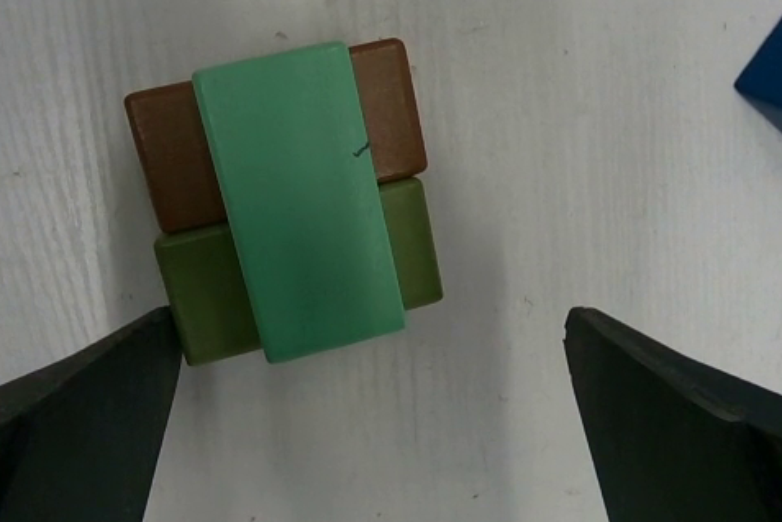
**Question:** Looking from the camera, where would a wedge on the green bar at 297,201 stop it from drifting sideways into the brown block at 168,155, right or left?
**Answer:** Left

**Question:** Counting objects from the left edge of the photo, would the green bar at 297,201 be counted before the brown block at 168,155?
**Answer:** No

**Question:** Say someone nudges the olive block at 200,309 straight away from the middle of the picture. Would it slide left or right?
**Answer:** Left

